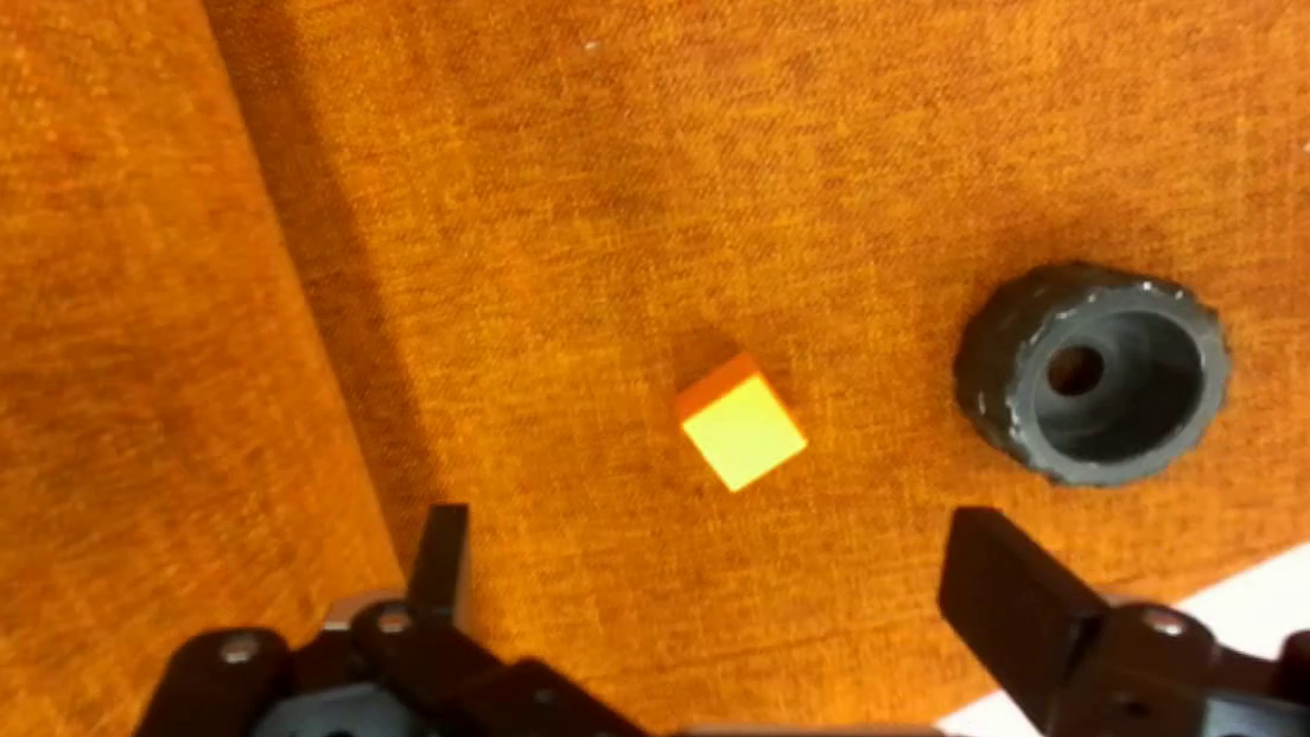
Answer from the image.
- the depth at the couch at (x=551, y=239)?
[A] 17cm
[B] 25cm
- [B]
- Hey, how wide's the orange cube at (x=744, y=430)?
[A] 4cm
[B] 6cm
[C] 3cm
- [C]
